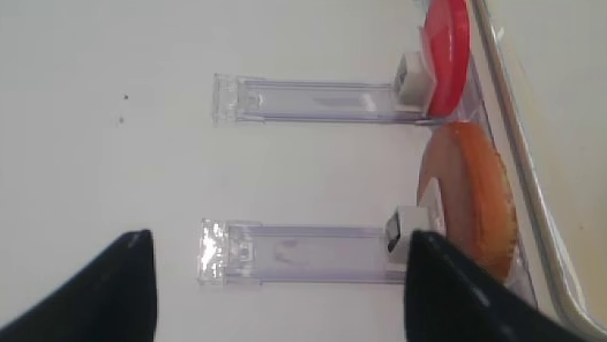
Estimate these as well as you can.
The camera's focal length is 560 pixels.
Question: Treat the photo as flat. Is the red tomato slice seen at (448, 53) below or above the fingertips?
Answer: above

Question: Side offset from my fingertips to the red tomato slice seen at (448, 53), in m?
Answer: right by 0.095 metres

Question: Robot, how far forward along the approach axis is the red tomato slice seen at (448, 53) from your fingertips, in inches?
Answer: 7.8 inches

